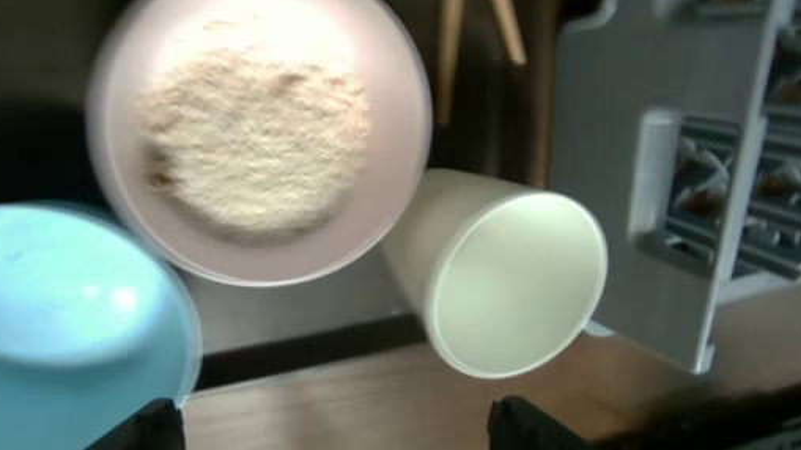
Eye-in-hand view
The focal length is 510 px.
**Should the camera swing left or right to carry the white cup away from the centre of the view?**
left

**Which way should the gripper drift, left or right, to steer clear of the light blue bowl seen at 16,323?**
right

